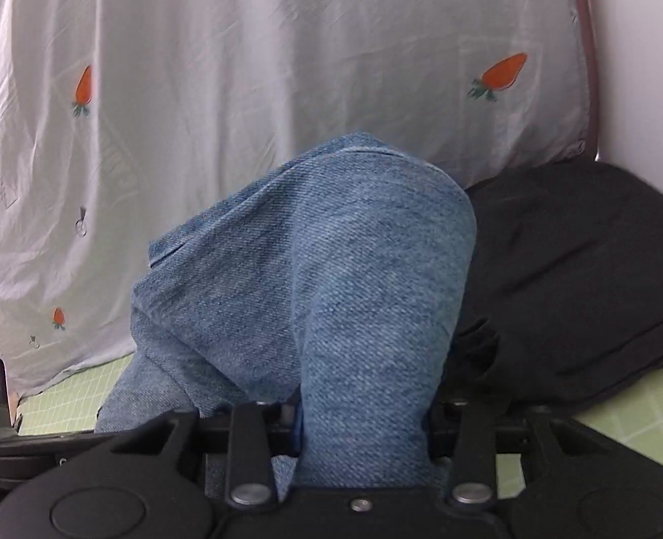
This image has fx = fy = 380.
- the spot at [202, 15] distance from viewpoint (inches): 12.5
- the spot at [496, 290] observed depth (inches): 12.5
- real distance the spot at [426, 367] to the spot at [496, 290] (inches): 9.9
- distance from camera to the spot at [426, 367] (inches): 3.9
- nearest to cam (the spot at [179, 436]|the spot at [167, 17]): spot at [179, 436]
